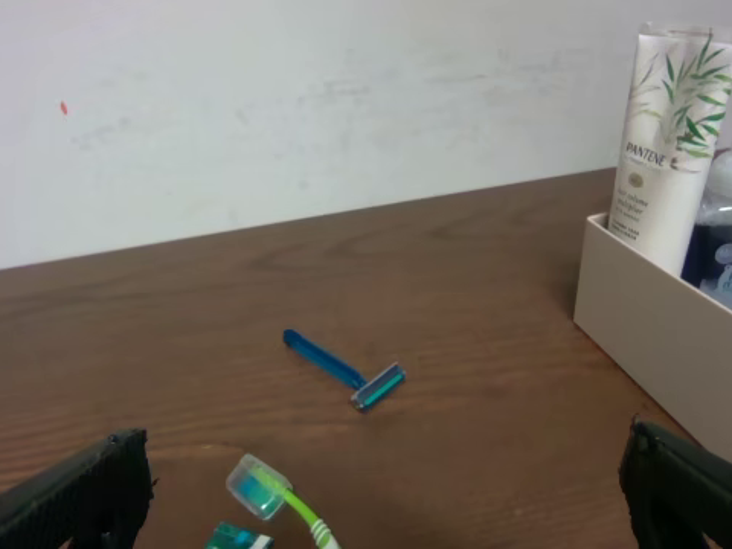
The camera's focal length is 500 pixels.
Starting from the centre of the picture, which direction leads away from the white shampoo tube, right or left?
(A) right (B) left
B
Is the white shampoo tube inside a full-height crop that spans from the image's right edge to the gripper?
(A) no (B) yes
B
